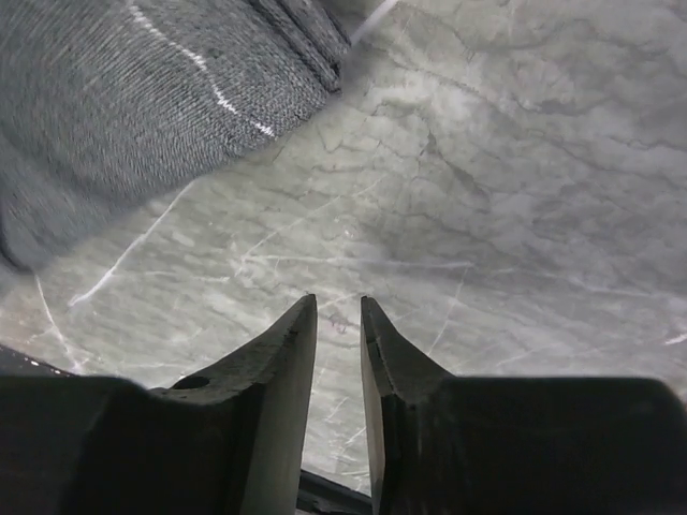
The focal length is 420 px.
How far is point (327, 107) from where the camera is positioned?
12.5cm

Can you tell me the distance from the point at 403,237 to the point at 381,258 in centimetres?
1.4

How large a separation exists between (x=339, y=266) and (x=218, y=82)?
8.1 centimetres

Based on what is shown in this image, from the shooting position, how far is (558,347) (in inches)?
6.83

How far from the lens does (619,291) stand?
0.147 m

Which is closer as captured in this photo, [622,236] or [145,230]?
[622,236]

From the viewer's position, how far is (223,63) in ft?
0.384

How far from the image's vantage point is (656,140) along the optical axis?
11.0 centimetres

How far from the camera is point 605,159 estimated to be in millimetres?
117

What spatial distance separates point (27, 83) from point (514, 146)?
0.507 ft

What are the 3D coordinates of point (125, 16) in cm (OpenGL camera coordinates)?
(-6.2, 6.6, -11.4)

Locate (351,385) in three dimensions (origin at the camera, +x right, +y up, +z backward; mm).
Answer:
(0, -72, -232)

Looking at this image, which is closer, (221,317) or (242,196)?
(242,196)

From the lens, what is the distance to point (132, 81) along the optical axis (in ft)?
0.417

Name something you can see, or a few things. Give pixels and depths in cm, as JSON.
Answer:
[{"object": "cloth", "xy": [129, 97], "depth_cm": 13.1}]

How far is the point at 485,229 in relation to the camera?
0.142 meters

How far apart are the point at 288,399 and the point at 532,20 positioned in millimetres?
104

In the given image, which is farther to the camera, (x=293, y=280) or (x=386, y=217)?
(x=293, y=280)
